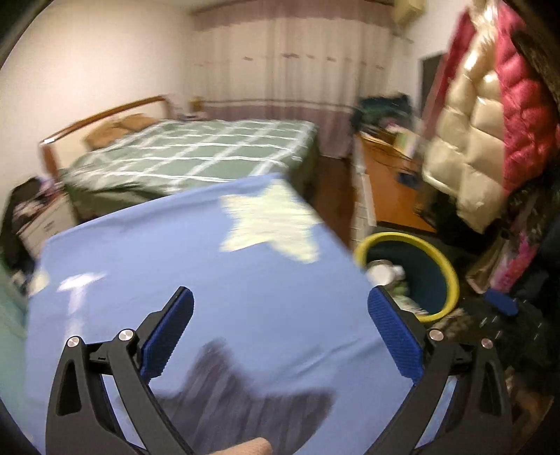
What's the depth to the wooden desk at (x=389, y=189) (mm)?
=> 903 millimeters
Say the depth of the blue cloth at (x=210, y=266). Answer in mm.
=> 301 millimeters
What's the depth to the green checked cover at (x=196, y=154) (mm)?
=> 1244 millimeters
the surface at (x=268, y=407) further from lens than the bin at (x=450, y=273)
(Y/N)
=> N
